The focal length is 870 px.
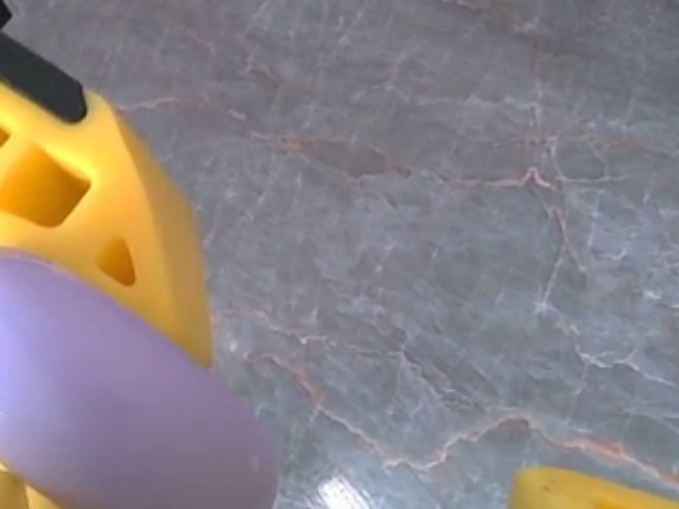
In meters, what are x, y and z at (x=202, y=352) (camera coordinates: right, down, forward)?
(-0.018, 0.013, 0.111)

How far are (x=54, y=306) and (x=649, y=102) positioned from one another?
290 millimetres

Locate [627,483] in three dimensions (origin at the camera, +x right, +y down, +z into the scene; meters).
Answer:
(0.097, 0.077, 0.308)

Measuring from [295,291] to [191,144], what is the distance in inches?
4.45

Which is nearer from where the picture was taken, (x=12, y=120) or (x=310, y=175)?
(x=12, y=120)

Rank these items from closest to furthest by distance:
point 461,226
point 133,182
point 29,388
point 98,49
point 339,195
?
point 29,388 < point 133,182 < point 461,226 < point 339,195 < point 98,49

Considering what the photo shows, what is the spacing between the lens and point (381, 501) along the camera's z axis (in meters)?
0.353

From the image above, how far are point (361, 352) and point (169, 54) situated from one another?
0.222 metres

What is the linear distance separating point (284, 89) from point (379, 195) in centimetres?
8.6

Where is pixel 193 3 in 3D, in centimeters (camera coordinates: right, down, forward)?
(-8.5, -14.6, 48.8)

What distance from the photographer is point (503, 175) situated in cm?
35.9

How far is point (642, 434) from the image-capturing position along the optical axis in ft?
1.014

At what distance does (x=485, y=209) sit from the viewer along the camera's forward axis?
360 millimetres

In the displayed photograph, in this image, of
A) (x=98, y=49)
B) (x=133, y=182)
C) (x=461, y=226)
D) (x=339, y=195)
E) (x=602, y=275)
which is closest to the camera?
(x=133, y=182)

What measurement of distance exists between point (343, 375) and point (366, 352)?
0.014m

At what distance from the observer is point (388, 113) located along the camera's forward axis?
39.7 cm

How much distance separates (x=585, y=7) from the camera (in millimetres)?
358

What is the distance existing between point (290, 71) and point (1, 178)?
336 millimetres

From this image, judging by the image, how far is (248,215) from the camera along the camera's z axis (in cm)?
42.6

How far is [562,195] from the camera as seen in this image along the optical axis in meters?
0.344

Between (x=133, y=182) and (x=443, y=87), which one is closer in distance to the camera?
(x=133, y=182)

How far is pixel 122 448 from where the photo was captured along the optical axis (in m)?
0.089

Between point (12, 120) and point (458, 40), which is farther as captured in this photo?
point (458, 40)
